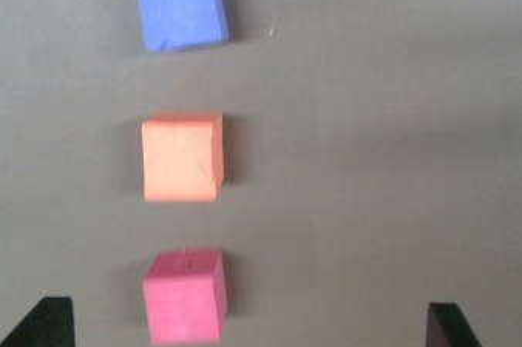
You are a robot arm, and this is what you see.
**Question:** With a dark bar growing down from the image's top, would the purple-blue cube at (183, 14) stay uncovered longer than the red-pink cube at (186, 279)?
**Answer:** no

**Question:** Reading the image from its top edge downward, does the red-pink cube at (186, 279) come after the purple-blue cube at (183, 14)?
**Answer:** yes

